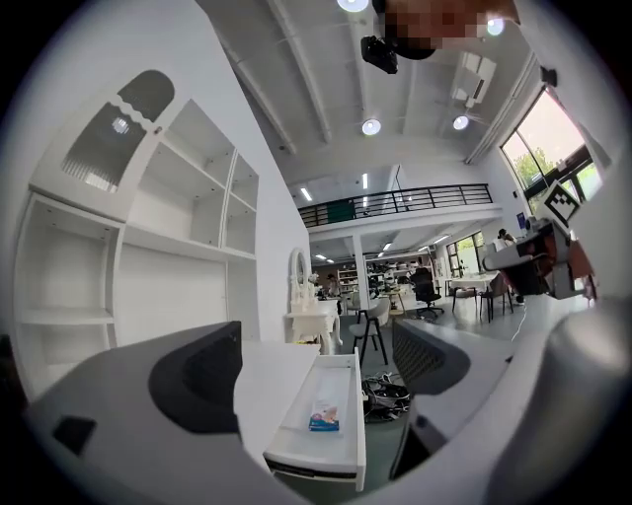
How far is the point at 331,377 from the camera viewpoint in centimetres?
56.2

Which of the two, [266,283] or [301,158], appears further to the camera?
[301,158]

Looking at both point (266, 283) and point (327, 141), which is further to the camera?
point (327, 141)

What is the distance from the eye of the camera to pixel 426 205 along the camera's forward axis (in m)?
4.112

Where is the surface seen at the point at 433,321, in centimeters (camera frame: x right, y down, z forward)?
(231.9, 141.7, 243.0)

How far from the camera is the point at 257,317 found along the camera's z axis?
2.627 feet

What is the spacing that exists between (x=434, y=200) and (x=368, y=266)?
10.332 feet

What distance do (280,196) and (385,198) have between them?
383.0 centimetres

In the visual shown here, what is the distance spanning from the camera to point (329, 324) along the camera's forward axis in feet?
4.938

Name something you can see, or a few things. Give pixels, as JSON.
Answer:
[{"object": "packet", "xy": [324, 415]}, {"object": "drawer", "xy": [347, 395]}]

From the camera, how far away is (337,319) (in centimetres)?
216.1

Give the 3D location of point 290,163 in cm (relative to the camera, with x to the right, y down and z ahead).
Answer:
(-108.2, -340.9, 516.7)

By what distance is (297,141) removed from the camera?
4674 mm

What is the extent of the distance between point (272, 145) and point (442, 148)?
20.688ft

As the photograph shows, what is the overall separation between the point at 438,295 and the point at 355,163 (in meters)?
4.797

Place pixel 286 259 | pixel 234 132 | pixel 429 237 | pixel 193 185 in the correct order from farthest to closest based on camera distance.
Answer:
pixel 429 237 → pixel 286 259 → pixel 234 132 → pixel 193 185

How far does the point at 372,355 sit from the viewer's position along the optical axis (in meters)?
1.725

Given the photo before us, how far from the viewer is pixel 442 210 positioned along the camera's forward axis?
143.68 inches
